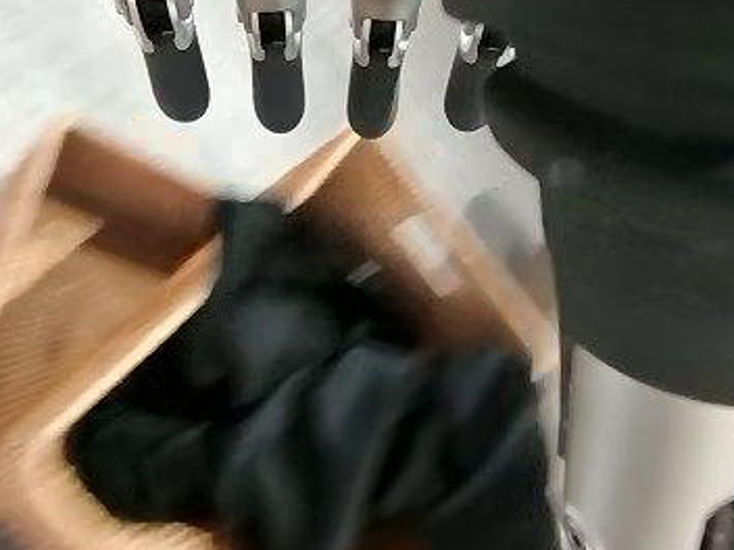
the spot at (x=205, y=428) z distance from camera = 40.6 cm.
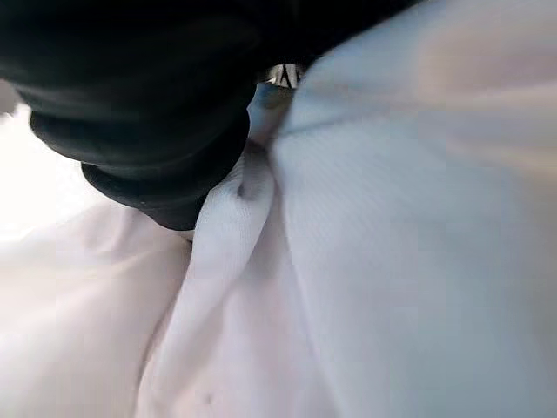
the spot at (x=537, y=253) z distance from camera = 7.5 cm.
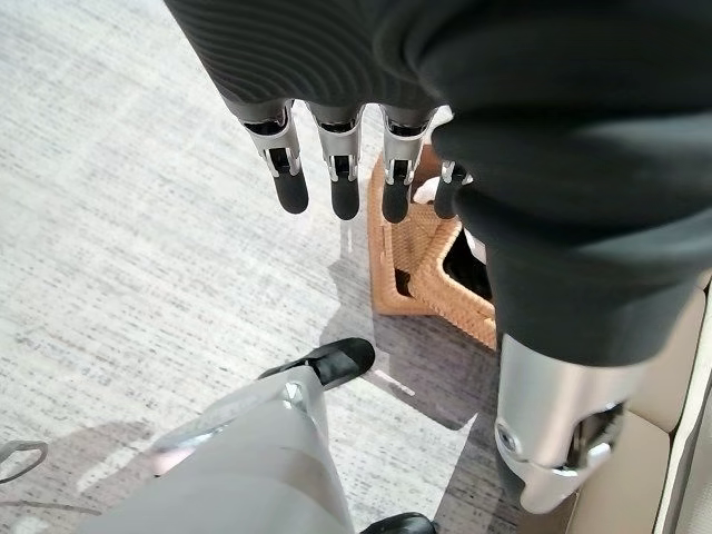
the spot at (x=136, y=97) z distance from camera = 61.3 cm.
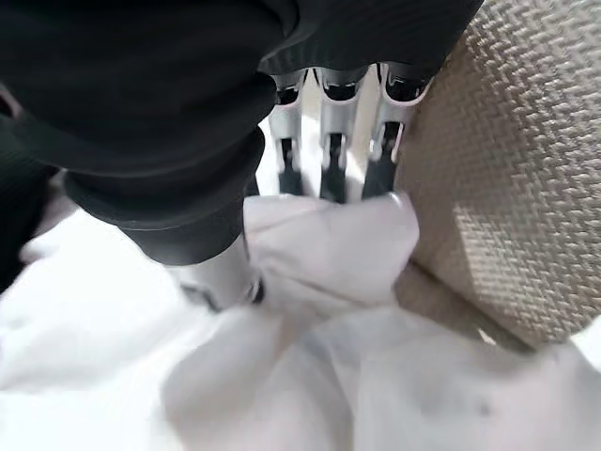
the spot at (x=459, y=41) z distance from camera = 11.8 cm.
